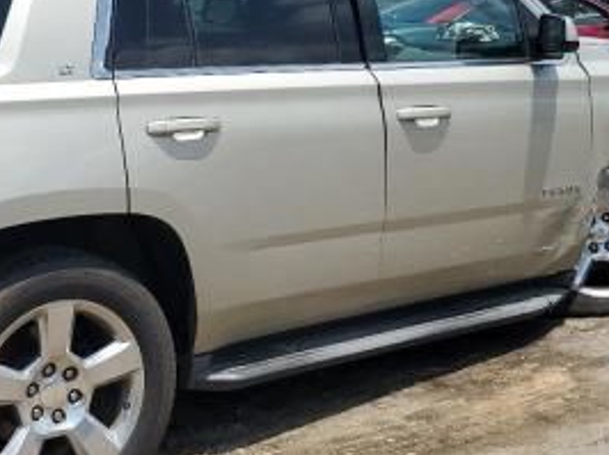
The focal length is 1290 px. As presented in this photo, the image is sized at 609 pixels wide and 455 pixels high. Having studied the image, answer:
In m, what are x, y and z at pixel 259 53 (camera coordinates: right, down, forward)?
(-0.15, -0.59, 4.34)

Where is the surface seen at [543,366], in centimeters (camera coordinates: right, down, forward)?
(99, 58, 550)

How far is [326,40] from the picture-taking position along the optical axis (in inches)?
179

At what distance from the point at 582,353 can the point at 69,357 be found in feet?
8.60

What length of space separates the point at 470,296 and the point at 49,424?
2057 millimetres

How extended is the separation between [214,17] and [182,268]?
0.84 m

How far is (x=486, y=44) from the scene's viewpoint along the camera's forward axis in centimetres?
514

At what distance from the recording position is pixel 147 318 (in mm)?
4006

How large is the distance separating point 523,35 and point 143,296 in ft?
6.91

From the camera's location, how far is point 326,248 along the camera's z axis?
4503mm

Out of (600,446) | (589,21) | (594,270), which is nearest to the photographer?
(600,446)

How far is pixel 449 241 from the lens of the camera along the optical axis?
4.95m

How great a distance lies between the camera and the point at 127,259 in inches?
163

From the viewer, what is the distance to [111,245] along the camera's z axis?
13.4 ft

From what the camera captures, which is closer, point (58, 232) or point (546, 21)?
point (58, 232)

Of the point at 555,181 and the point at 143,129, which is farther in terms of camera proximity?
the point at 555,181

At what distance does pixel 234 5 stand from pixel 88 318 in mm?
1168

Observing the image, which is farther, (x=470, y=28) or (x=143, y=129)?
(x=470, y=28)

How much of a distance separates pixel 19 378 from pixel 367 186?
1.45 metres

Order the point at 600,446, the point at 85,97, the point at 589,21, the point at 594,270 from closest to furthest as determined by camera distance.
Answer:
1. the point at 85,97
2. the point at 600,446
3. the point at 594,270
4. the point at 589,21

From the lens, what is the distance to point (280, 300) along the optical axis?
14.6 ft

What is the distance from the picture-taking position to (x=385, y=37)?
15.6ft

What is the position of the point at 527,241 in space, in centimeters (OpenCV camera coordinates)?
(89, 5, 529)
